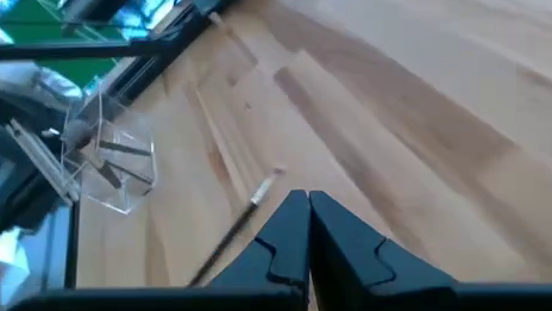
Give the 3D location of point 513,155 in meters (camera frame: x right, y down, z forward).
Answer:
(0.138, 0.000, 0.221)

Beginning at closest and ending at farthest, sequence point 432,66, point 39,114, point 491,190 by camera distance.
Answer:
point 491,190 < point 432,66 < point 39,114

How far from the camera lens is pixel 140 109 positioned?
56.3cm

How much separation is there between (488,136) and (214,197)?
0.765ft

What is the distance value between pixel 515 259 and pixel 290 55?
0.926 ft

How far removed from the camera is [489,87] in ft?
0.818

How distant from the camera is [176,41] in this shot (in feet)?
1.871

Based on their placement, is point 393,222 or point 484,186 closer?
point 484,186

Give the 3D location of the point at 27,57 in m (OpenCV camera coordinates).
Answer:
(-0.335, -0.132, 0.510)

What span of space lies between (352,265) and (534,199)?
0.186 m

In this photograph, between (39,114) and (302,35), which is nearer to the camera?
(302,35)

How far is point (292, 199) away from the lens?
0.321ft

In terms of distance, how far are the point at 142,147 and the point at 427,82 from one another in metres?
0.330

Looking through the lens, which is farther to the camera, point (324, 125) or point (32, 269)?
point (32, 269)

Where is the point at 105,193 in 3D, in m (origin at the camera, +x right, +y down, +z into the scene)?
(-0.198, 0.044, 0.448)

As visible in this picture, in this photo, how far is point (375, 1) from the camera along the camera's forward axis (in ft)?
1.194

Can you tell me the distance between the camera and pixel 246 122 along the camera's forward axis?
1.283 ft

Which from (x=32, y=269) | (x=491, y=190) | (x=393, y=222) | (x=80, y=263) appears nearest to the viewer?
(x=491, y=190)

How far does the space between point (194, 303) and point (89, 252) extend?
47.5 cm

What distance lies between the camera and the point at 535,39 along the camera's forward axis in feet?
0.807

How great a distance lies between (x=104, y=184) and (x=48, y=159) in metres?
0.158

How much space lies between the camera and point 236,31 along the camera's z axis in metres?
0.509

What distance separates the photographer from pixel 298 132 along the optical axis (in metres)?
0.338
